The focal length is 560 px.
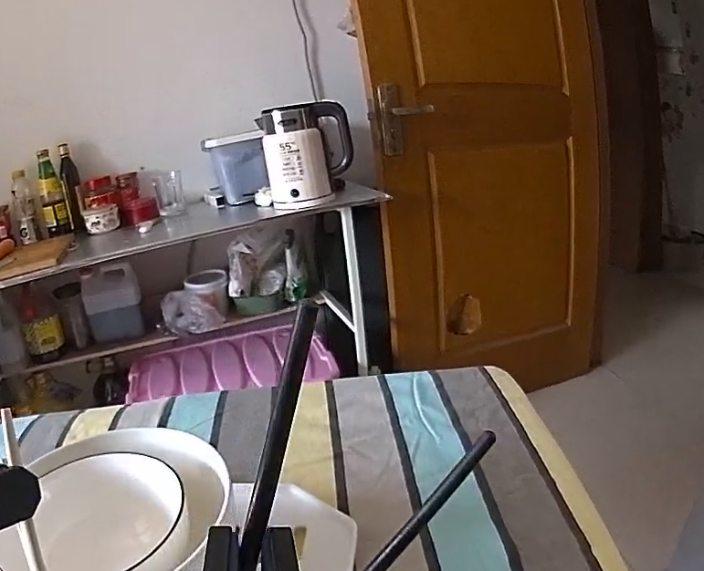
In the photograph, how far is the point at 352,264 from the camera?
1.377m

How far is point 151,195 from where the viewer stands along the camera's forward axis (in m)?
1.541

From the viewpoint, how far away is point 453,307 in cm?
162.3

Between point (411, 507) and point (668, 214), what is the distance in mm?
3283

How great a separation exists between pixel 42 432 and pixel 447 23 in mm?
1358

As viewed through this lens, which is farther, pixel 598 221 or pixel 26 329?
pixel 598 221

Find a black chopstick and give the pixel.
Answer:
[279,420]

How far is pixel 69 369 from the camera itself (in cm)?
151.0

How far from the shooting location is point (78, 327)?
4.837ft

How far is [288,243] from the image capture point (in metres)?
1.604

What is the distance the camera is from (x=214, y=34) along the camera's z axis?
1525 millimetres

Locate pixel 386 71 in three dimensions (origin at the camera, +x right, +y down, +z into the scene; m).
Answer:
(0.105, -0.544, 1.357)

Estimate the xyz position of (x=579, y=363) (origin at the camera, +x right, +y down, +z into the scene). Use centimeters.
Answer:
(81.7, 23.8, 188.3)

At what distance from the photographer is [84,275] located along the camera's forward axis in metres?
1.451

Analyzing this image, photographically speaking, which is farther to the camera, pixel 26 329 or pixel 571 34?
pixel 571 34

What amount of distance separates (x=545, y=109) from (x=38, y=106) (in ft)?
4.759

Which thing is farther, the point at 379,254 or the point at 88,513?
the point at 379,254

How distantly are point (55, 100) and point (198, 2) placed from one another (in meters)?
0.508
